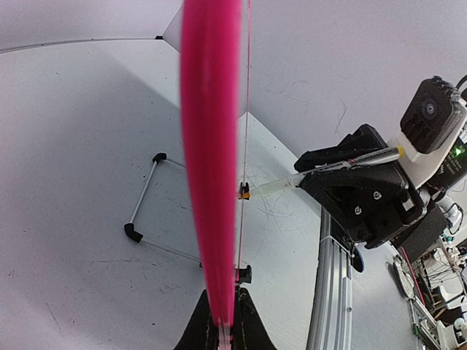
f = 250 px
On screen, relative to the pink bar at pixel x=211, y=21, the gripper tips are lower.
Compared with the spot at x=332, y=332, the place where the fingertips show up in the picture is higher.
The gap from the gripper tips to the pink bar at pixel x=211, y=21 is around 3.8 inches.
